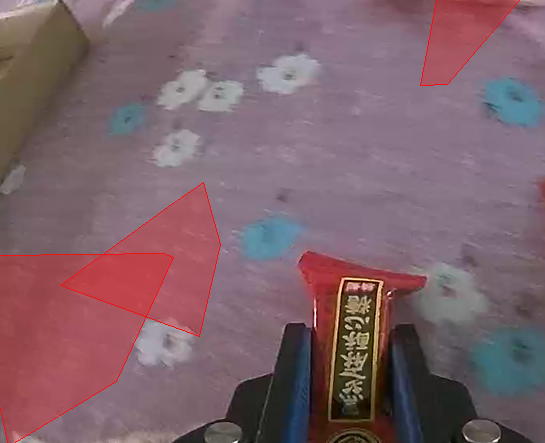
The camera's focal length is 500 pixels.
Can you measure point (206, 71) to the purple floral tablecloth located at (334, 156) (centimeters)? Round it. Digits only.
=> 8
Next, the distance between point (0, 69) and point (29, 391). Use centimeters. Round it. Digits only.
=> 25
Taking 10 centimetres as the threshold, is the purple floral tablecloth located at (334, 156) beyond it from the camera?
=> yep
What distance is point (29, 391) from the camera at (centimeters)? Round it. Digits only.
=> 16
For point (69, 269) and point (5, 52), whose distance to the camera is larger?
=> point (5, 52)
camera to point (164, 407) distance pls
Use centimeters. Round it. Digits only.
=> 14
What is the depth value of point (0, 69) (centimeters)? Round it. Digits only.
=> 31
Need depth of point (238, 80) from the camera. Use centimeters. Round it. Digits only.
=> 20
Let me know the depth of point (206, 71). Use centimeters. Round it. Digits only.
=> 21
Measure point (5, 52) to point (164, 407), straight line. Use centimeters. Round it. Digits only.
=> 29
